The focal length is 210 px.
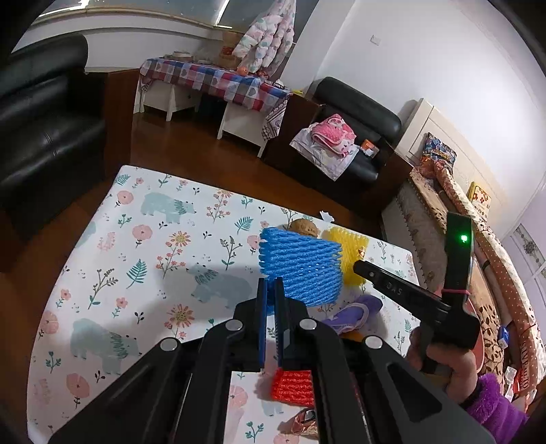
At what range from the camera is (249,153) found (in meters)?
1.50

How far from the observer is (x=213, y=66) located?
122.8 centimetres

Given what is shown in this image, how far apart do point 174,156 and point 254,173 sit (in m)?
0.53

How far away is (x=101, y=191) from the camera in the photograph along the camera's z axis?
73.4 centimetres

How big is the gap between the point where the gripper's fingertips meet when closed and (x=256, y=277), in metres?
0.09

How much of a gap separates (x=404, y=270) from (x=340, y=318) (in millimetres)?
231

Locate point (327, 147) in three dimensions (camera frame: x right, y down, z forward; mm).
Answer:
(340, -510, 1170)

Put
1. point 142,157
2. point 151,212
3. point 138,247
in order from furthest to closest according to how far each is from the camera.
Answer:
1. point 142,157
2. point 151,212
3. point 138,247

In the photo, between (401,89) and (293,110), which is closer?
(293,110)

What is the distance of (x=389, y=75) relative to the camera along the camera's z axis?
4.167 ft

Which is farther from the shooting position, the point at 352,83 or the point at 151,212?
the point at 352,83

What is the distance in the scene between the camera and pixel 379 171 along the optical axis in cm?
120.7

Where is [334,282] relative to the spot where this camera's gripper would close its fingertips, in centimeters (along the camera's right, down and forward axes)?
(5.3, 0.7, 3.6)

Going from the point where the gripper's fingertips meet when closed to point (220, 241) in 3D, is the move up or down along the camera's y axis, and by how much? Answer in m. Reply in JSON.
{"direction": "up", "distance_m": 0.024}

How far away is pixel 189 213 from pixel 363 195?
4.325ft

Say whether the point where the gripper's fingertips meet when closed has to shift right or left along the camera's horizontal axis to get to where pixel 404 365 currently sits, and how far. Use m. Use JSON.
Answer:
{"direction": "right", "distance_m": 0.044}

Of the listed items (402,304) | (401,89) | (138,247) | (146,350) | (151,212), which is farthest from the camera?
(401,89)

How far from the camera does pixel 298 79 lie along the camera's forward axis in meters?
1.49

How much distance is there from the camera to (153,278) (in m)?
0.17

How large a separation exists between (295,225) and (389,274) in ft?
0.42

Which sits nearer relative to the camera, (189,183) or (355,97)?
(189,183)

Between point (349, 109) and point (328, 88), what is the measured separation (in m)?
0.26

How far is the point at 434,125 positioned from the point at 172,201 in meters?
2.10

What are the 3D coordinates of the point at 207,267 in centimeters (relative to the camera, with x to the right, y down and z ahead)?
(-6.3, 3.5, 20.0)

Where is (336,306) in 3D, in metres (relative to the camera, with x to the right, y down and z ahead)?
(0.077, 0.087, 0.228)

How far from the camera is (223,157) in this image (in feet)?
4.37

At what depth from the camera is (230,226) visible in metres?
0.25
